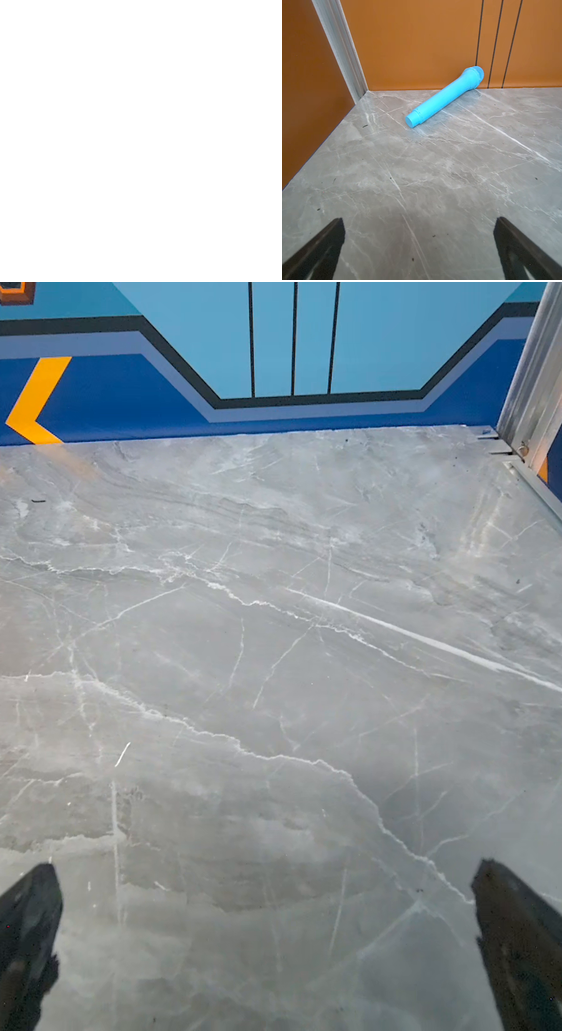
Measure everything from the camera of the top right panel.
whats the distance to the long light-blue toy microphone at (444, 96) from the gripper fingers 28cm
